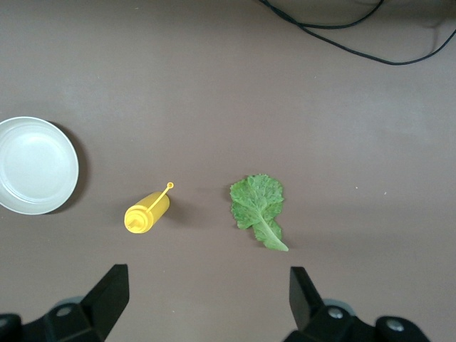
Determine where the yellow squeeze bottle lies with respect to the gripper's fingertips, reporting x, y, z in centimeters with camera axes x right, y down, z forward. (-13.0, 0.9, 27.3)
If the camera's axes are x right, y down, z forward, what are the coordinates of the leaf relative to the camera, in centimeters? (5.7, 5.3, 57.1)
